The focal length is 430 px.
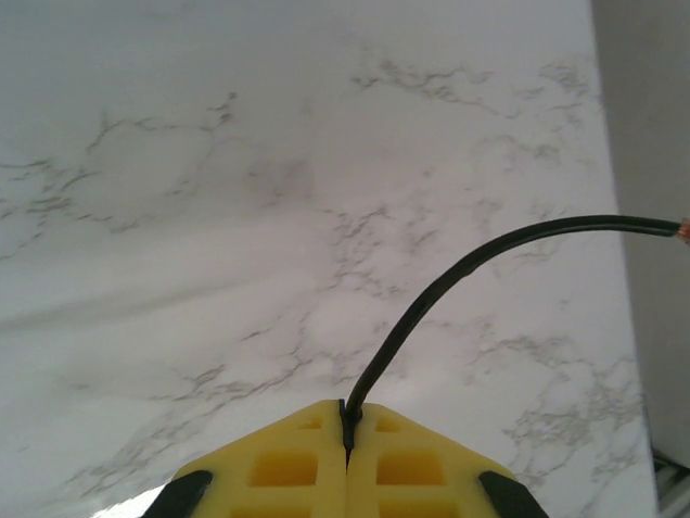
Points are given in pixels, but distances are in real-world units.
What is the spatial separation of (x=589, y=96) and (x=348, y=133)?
0.198m

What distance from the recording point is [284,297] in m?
0.205

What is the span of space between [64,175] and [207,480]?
0.496 ft

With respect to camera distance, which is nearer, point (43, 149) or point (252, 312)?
point (43, 149)

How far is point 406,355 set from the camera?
9.29 inches

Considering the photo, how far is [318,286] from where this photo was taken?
213 millimetres

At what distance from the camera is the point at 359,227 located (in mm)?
223

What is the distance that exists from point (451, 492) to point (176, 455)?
6.36 inches

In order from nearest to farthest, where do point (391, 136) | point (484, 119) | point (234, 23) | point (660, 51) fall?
1. point (234, 23)
2. point (391, 136)
3. point (484, 119)
4. point (660, 51)

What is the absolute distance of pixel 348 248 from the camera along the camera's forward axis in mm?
220

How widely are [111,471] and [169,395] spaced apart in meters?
0.036

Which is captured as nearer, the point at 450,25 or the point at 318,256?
the point at 318,256

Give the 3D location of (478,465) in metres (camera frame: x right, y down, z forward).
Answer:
(0.021, 0.032, 0.066)

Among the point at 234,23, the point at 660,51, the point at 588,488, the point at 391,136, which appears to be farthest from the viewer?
the point at 660,51

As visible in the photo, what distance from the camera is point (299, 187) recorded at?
0.683ft

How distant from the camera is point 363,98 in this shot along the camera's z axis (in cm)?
22.3

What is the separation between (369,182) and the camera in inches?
8.86

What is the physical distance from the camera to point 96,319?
0.171 meters

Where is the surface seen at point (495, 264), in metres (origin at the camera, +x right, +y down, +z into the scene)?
(0.093, 0.003, 0.265)

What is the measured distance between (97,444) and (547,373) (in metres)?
0.263

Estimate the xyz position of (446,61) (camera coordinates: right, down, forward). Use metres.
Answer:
(0.059, -0.114, 0.247)

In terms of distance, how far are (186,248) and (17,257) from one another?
60 millimetres

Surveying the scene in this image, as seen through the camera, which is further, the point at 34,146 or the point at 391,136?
the point at 391,136
